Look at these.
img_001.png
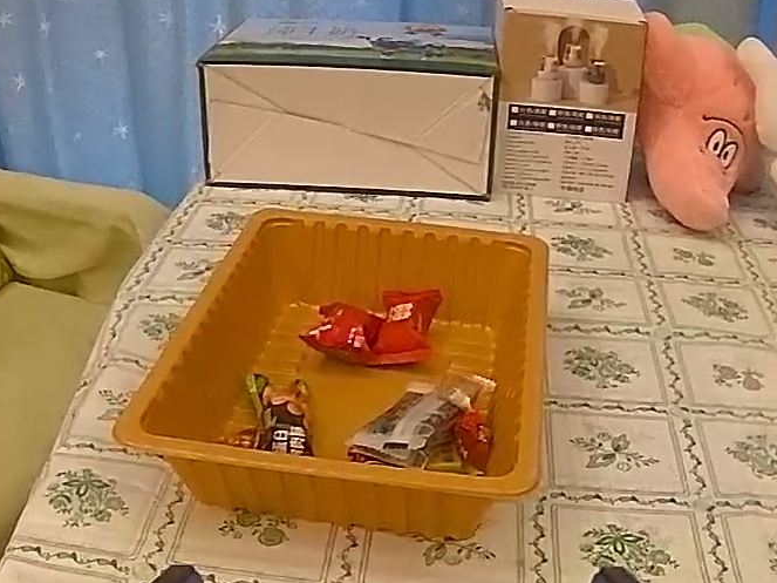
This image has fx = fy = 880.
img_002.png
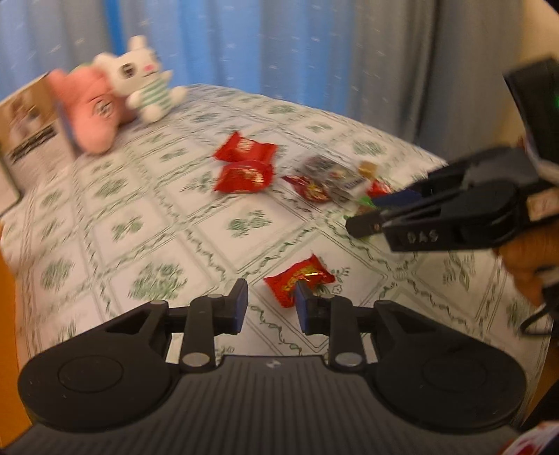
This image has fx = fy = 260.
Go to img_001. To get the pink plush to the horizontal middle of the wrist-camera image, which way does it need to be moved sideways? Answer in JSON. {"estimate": "left"}
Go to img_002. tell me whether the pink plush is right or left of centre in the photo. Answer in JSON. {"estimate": "left"}
